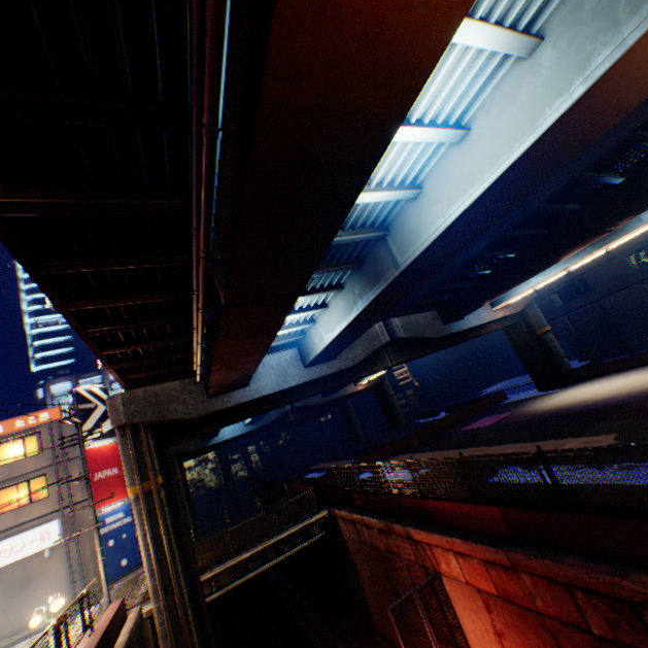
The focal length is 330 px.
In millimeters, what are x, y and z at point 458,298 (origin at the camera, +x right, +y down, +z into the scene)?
(9035, -1730, 22153)

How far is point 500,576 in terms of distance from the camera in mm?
8583

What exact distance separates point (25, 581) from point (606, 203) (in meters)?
37.6

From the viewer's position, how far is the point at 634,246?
30.0m

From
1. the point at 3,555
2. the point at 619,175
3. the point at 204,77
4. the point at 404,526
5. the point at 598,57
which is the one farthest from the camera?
the point at 3,555

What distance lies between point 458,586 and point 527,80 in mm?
13232

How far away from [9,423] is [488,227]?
3125 centimetres

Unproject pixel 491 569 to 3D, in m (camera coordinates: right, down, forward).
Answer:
(4.46, 6.51, 8.79)

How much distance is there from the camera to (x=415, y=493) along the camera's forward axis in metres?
11.5

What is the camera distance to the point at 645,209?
47.6 feet

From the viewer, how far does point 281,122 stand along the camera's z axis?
3796 millimetres

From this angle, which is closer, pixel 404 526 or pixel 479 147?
pixel 479 147

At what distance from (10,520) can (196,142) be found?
28.8 metres

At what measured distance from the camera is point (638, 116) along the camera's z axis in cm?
1042

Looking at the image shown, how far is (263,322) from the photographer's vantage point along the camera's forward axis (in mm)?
9705

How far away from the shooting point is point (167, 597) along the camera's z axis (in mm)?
13582

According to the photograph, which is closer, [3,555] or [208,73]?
[208,73]

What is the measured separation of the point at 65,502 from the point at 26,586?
4637mm

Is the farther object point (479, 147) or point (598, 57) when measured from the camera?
point (479, 147)

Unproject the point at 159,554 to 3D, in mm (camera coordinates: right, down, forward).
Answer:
(-7049, 9862, 14025)

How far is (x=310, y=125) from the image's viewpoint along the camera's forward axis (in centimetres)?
398

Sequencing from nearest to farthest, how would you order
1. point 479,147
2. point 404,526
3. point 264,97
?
point 264,97, point 479,147, point 404,526

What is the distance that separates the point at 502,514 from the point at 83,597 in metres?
14.0
